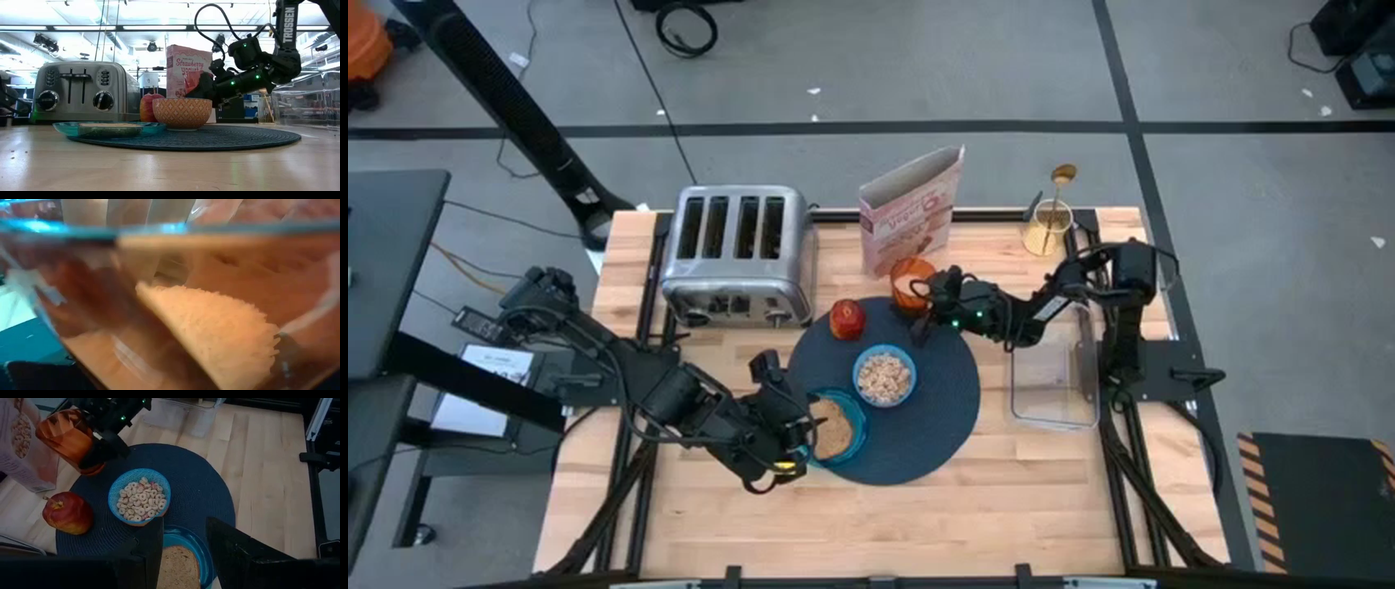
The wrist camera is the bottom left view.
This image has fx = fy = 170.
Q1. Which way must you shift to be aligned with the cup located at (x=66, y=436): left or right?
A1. Left

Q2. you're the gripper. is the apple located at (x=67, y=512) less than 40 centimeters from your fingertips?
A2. Yep

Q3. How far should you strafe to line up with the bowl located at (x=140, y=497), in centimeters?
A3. Left by 7.0 centimeters

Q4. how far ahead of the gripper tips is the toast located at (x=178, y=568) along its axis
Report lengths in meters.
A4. 0.148 meters

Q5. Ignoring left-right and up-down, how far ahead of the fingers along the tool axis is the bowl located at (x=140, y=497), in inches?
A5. 8.5 inches

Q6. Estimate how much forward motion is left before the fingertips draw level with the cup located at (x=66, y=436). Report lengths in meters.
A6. 0.231 meters

